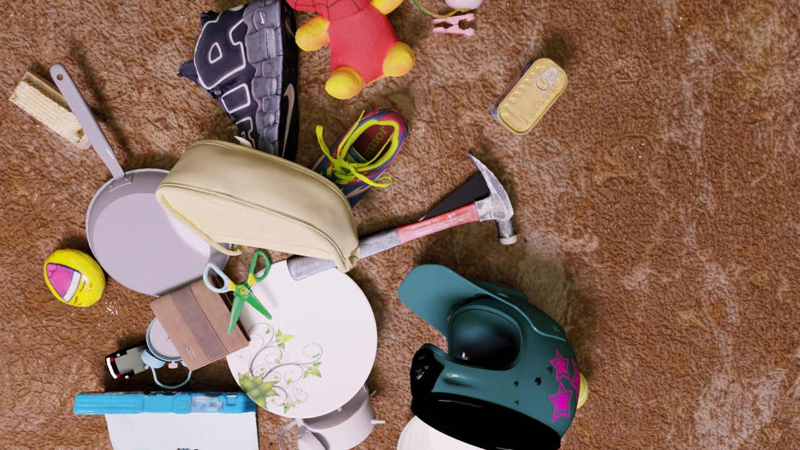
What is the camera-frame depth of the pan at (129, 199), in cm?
78.2
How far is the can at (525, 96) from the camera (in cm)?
75.8
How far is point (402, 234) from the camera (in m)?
0.79
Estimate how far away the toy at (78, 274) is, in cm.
83.4
